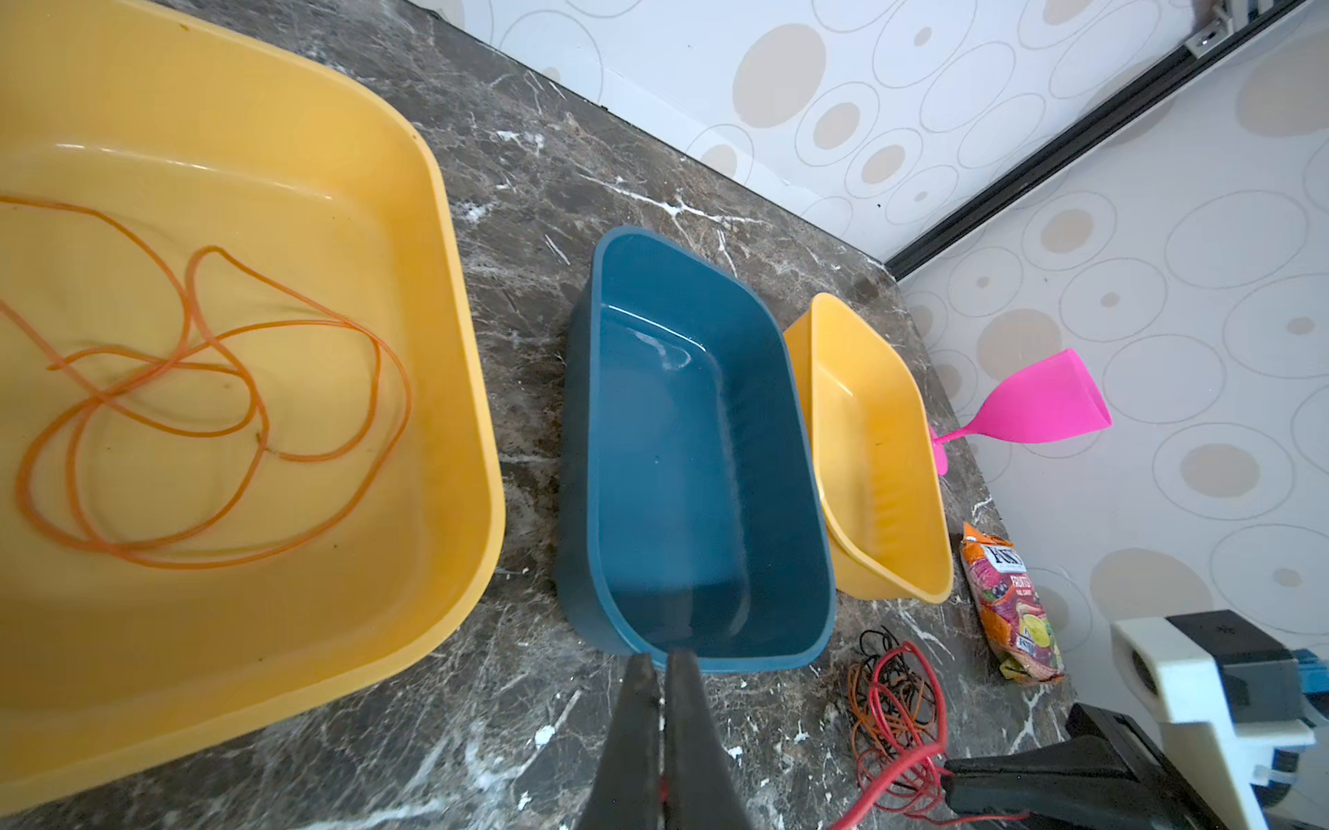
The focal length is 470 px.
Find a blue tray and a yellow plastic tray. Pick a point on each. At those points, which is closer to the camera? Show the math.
Blue tray: at (694, 557), depth: about 29.9 cm
Yellow plastic tray: at (874, 465), depth: about 46.0 cm
Comparison: 29.9 < 46.0
Closer to the camera: blue tray
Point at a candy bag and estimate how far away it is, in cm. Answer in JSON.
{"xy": [1013, 615], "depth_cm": 47.0}
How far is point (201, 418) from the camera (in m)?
0.18
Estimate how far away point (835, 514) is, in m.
0.41
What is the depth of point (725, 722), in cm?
27.0
